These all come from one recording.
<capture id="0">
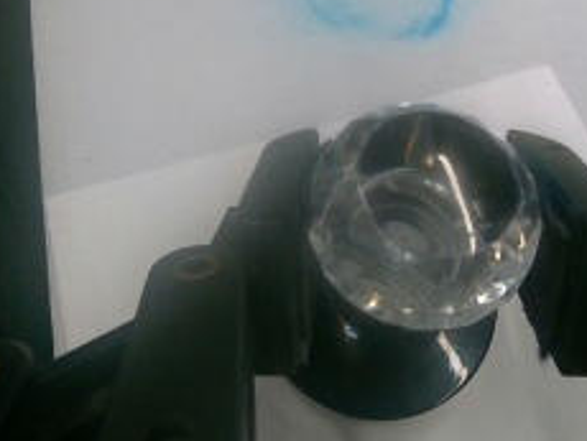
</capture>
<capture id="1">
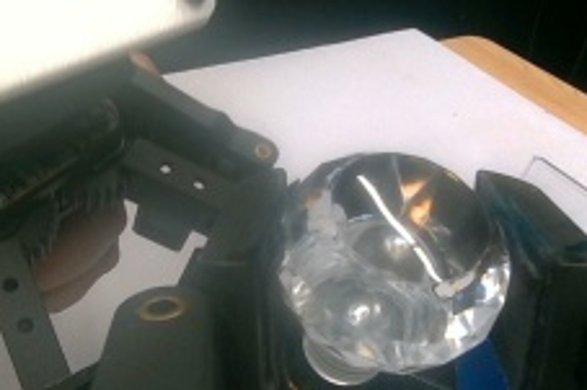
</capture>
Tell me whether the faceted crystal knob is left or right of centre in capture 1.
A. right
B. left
A
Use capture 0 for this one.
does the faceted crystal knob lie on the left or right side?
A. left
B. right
B
